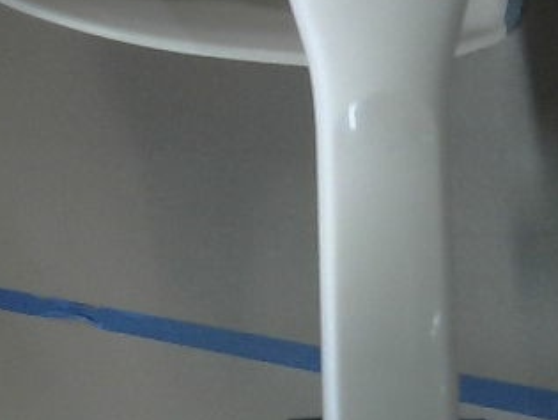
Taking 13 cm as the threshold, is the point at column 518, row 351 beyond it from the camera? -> Yep.
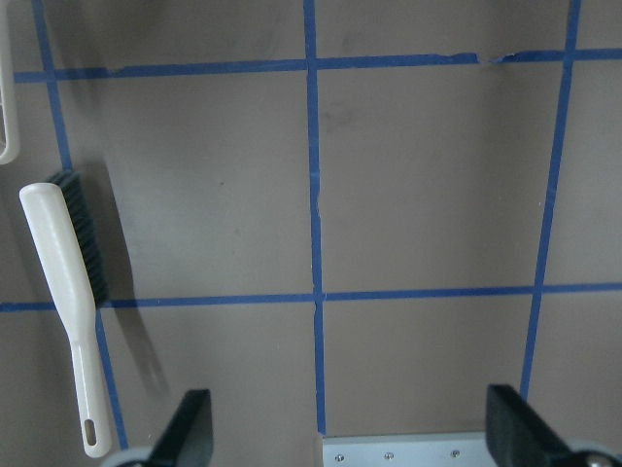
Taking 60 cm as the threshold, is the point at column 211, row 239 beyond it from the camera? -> Nope.
